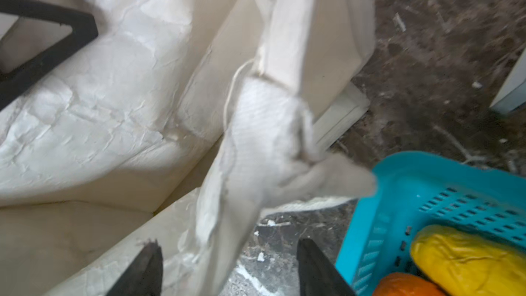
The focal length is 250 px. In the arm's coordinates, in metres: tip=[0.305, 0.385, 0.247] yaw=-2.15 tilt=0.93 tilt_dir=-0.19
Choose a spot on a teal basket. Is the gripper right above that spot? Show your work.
Teal basket: pixel (521, 213)
Where the gripper would land: (316, 225)
Gap right in the image ≈ 0.144 m
Gap up in the image ≈ 0.013 m
Image right, in the arm's axes = (cos(yaw), sin(yaw)) = (cos(-2.15), sin(-2.15)) = (-0.547, -0.837)
Image up, in the arm's axes = (-sin(yaw), cos(yaw)) = (0.837, -0.547)
Move = gap right × image right + gap up × image up = 0.144 × (-0.547, -0.837) + 0.013 × (0.837, -0.547) = (-0.068, -0.128) m
Goal = tip + move = (0.305, 0.385) + (-0.068, -0.128) = (0.237, 0.257) m
Distance to move = √((-0.068)² + (-0.128)²) = 0.145 m
Lined up (within 0.02 m)? 0.145 ≥ 0.02, so no
